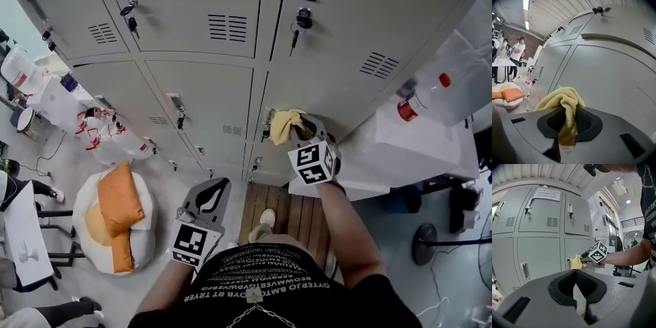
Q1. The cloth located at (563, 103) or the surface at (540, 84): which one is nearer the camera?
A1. That would be the cloth located at (563, 103).

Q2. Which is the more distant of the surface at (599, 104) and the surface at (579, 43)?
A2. The surface at (579, 43) is the farther one.

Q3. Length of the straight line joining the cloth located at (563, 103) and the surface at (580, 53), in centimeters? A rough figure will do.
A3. I get 13 cm.

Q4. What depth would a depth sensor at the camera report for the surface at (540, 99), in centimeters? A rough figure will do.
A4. Depth: 25 cm.

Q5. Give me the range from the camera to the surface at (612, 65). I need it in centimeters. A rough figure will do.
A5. It's about 8 cm away.

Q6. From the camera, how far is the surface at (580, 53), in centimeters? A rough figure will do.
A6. 12 cm from the camera.

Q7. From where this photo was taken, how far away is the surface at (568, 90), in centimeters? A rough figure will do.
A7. Its depth is about 11 cm.

